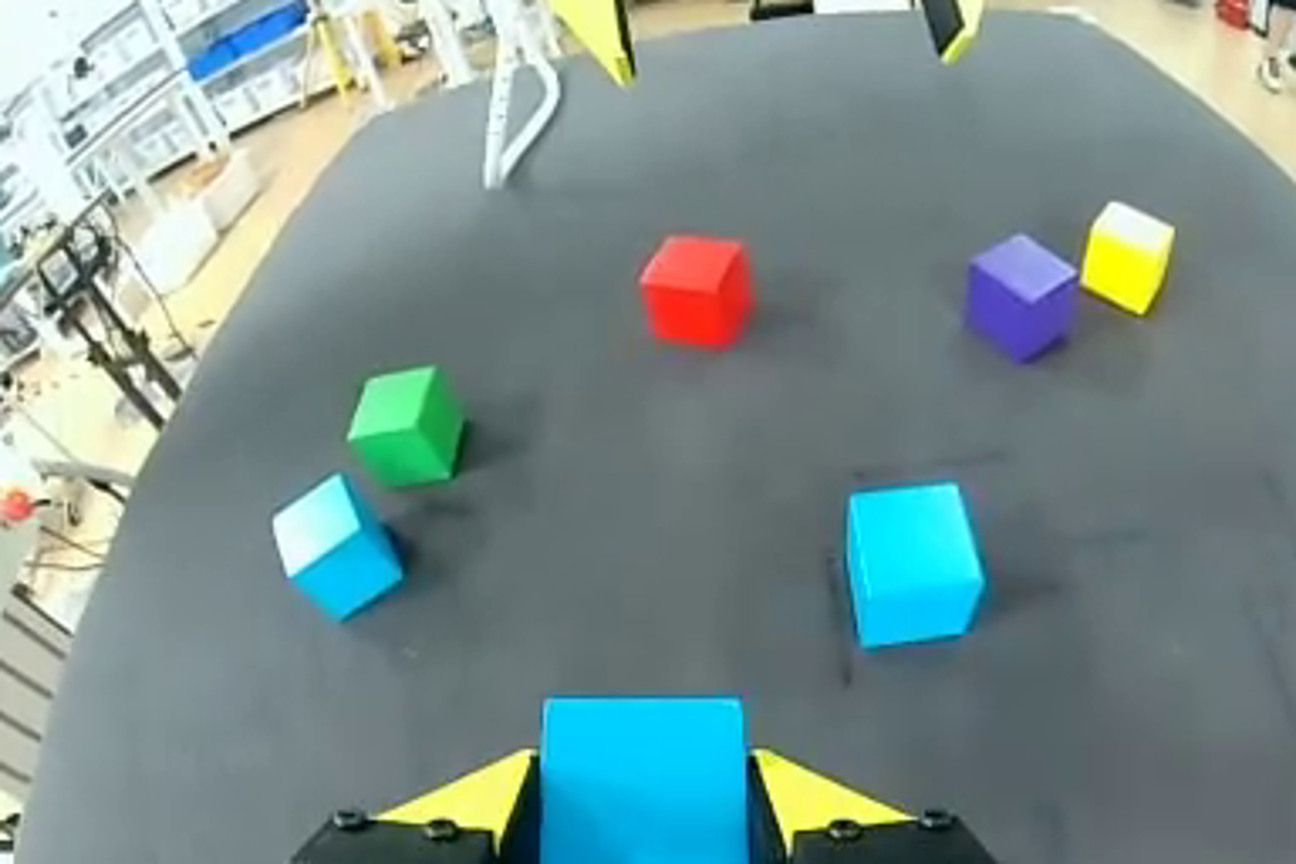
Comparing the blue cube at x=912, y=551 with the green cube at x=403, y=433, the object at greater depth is the green cube.
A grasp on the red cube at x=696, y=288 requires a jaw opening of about 4 centimeters.
